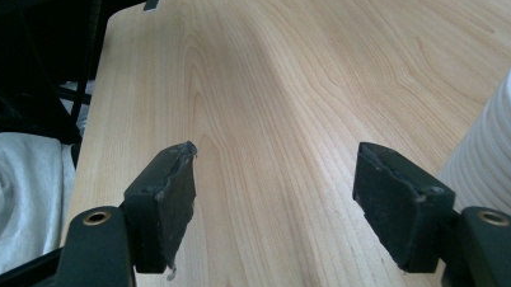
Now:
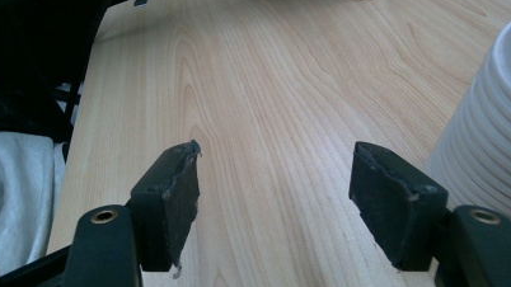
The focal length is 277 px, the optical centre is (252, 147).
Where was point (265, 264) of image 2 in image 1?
[273, 276]
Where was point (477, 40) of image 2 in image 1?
[485, 56]
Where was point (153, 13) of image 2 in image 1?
[162, 18]
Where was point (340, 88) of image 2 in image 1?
[348, 101]
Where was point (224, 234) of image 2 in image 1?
[233, 244]
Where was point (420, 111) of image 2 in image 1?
[427, 126]
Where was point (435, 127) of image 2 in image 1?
[442, 144]
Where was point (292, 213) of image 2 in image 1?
[301, 226]
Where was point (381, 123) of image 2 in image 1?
[390, 138]
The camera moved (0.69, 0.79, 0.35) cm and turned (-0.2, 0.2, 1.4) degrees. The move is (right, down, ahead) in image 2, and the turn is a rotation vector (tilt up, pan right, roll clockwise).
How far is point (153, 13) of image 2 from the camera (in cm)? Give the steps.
Match in image 1: (162, 18)
Lens distortion: small
Corrected for the turn = (162, 18) rotated by (0.2, -0.2, -1.4) degrees = (158, 19)
Parallax in y = 19 - 13 = 6 px, too small to triangulate
Depth by eye ≈ 39.6 cm
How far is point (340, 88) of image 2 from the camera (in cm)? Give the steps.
Match in image 1: (348, 101)
Lens distortion: small
Corrected for the turn = (348, 101) rotated by (0.2, -0.2, -1.4) degrees = (346, 98)
Parallax in y = 98 - 88 = 10 px
Pixels from centre = 98 - 147 = -49 px
Depth = (focal length × move down - pixels from centre × move ahead) / parallax = (277 × 0.79 - (-49) × 0.35) / 10 = (218.83 - (-17.15)) / 10 = 235.98 / 10 = 23.6 cm
